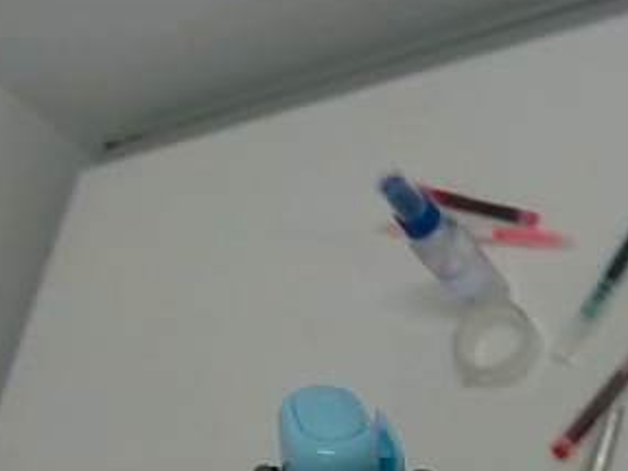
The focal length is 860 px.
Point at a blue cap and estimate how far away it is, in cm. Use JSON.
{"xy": [419, 215], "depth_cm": 46.5}
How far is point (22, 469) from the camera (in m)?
0.724
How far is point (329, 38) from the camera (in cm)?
75.9
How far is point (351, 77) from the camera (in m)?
0.747
